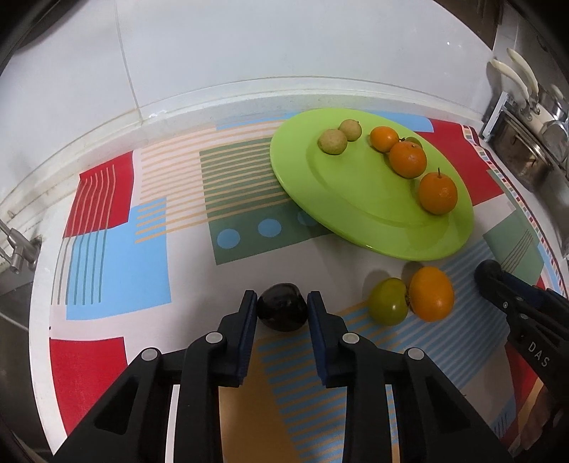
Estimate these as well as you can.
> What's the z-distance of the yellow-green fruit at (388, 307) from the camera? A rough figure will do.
11 cm
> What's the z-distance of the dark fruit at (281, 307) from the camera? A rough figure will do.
10 cm
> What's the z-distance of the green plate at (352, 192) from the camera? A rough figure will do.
18 cm
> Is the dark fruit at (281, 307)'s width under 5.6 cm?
yes
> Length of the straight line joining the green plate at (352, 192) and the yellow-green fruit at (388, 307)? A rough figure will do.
11 cm
